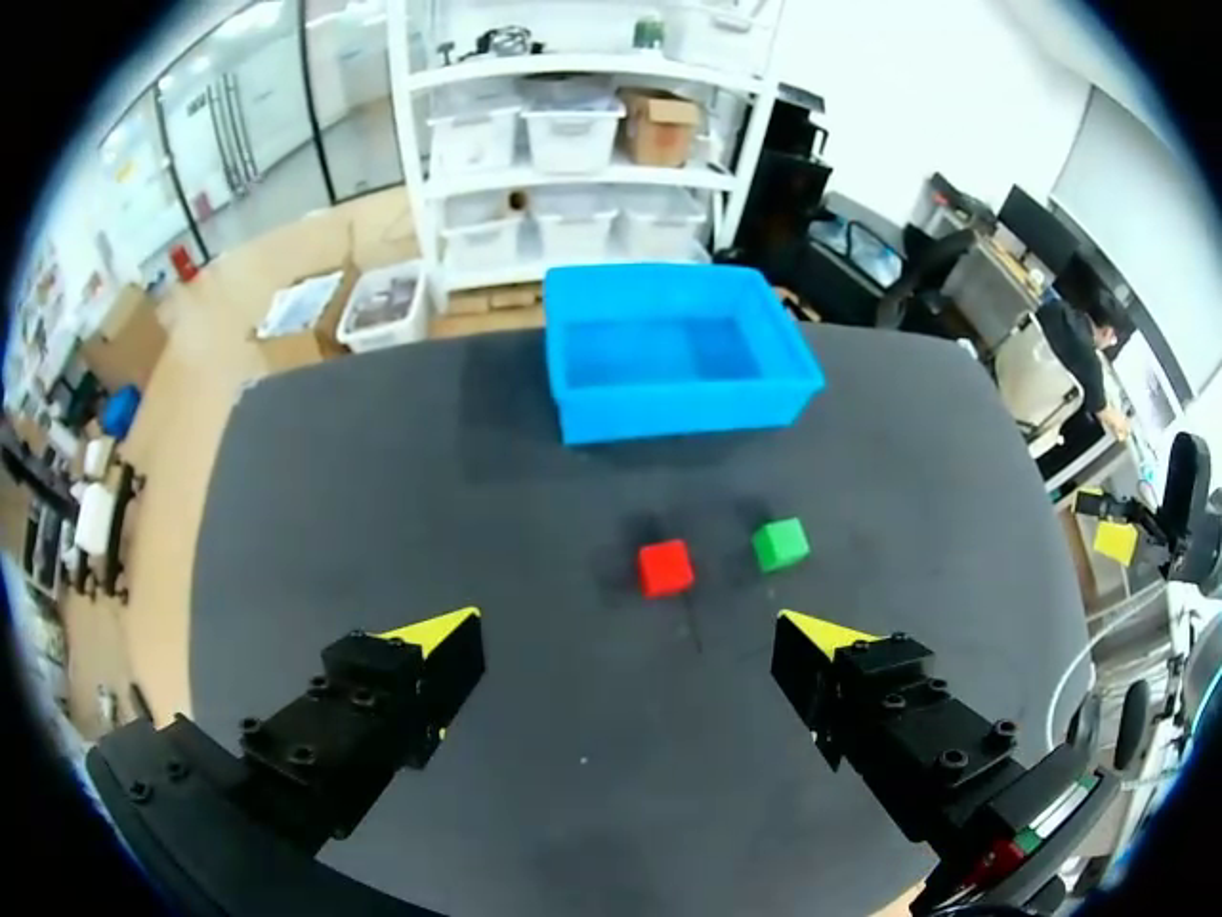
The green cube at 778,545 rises 3 cm from the tabletop.
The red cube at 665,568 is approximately 4 cm in width.
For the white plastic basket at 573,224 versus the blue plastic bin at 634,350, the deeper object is the white plastic basket.
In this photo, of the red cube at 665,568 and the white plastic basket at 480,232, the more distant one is the white plastic basket.
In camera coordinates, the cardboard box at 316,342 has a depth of 104 cm.
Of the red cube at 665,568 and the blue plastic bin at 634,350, the red cube is less tall.
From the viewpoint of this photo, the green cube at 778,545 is 28 cm away.
